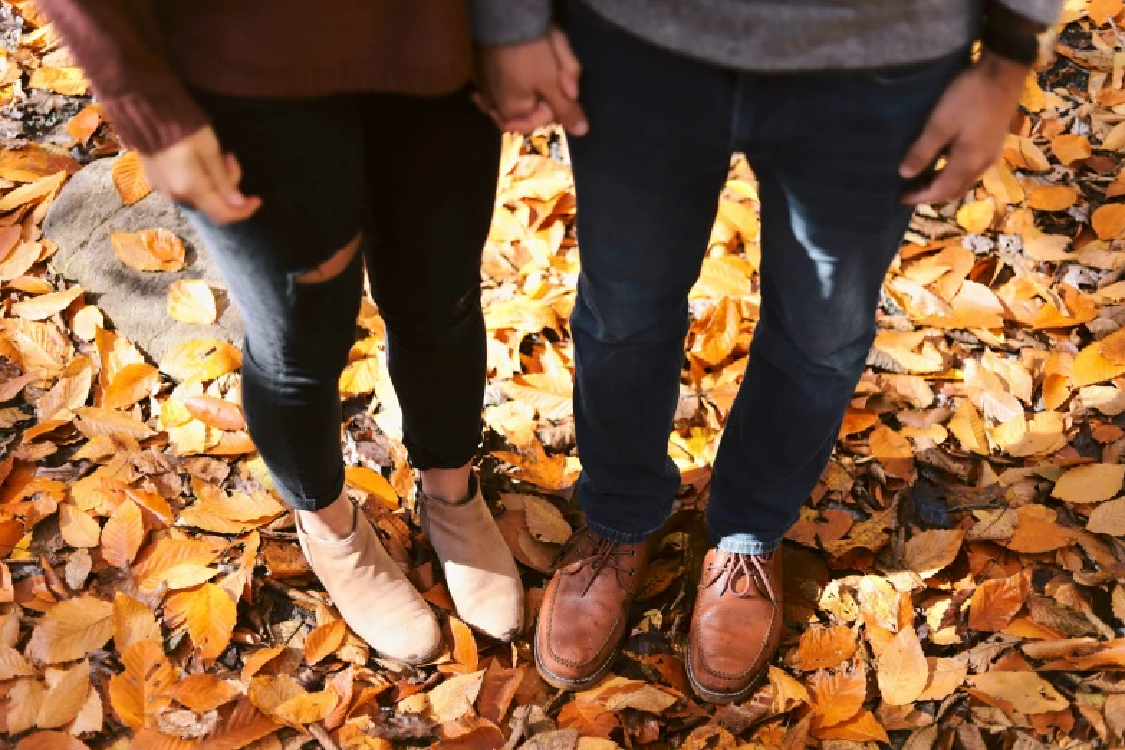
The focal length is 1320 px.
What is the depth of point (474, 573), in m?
1.825
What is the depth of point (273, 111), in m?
1.248
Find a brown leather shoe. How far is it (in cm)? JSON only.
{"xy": [586, 608], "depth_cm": 179.5}
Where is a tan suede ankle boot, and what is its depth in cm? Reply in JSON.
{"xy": [476, 563], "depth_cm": 182.9}
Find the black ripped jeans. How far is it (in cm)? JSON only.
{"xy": [403, 255], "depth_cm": 145.4}
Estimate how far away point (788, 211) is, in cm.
139.2
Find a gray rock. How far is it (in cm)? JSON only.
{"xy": [121, 280], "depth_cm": 221.5}
